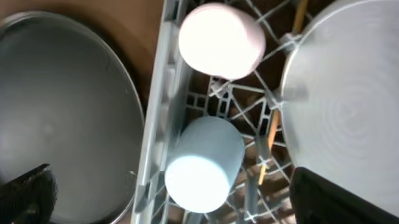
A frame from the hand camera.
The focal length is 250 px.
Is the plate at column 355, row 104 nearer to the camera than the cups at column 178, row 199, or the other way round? The plate
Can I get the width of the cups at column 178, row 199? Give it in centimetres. About 5.9 centimetres
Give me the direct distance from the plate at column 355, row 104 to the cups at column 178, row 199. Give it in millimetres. About 157 millimetres
